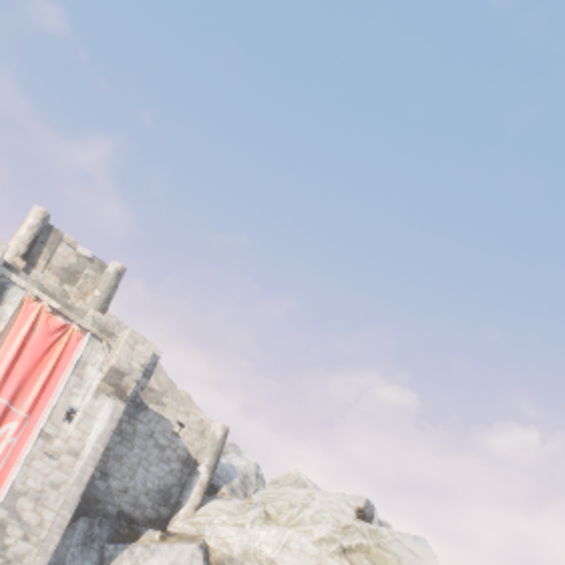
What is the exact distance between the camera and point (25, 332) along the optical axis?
79.2ft

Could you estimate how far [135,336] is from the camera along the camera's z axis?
27.0m

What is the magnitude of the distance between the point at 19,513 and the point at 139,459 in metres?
7.60

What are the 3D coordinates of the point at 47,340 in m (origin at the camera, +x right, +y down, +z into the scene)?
(-9.57, 2.39, 24.75)

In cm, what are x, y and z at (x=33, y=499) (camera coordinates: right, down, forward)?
(-965, 843, 2275)

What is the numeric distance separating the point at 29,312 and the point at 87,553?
10655 mm

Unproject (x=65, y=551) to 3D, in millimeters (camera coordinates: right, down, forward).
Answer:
(-9196, 11486, 24887)

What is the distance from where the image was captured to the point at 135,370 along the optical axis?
2654 centimetres

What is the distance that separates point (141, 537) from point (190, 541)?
220cm

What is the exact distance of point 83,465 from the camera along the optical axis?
24365 millimetres

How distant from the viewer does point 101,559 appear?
2548 centimetres

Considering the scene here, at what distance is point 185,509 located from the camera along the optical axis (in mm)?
29310

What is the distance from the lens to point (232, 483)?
32.3 m

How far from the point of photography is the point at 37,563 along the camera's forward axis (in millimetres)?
22105

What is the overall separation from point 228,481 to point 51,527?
11307mm

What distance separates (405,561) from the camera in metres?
31.2

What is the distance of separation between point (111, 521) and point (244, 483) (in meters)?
8.01
